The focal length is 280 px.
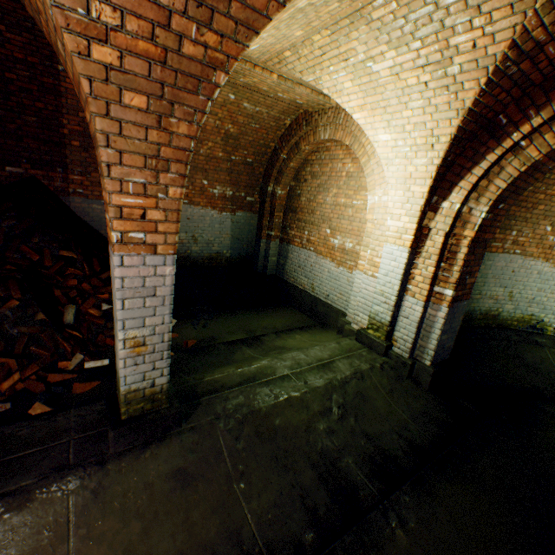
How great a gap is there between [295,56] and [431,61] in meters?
1.87

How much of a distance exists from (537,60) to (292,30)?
259cm

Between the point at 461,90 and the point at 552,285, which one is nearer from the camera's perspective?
the point at 461,90

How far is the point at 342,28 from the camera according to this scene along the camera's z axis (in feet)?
10.4

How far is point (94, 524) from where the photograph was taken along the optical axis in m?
2.12

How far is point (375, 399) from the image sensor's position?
4.00 meters

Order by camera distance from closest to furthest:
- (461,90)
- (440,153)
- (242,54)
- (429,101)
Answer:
(242,54)
(461,90)
(429,101)
(440,153)

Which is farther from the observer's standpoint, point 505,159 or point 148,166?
point 505,159

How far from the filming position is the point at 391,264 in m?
4.62

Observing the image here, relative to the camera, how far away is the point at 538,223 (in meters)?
5.52

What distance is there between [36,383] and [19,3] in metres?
4.77

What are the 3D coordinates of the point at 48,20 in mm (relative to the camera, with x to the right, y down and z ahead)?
(-1409, -1580, 1705)

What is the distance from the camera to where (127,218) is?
2.06 m

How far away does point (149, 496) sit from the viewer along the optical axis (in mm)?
2355

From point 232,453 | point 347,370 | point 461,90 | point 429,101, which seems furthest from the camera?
point 347,370

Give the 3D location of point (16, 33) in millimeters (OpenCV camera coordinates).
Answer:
(-3736, -3500, 3979)

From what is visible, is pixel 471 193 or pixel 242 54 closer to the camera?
pixel 242 54

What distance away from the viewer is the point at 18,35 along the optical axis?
4012mm

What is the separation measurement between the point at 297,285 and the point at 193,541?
5857 millimetres

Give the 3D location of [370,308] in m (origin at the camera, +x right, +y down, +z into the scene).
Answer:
(1.69, 0.56, 5.02)

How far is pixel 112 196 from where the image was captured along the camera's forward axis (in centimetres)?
196

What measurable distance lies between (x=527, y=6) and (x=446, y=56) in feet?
2.35

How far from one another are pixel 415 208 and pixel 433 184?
393 mm
